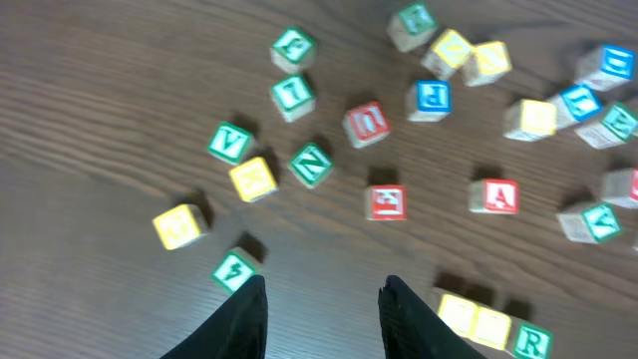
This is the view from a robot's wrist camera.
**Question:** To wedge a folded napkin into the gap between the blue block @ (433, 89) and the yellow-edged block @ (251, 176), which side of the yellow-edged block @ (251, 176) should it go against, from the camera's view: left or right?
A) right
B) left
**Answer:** A)

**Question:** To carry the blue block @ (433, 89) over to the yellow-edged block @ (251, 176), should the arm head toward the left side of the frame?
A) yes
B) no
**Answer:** A)

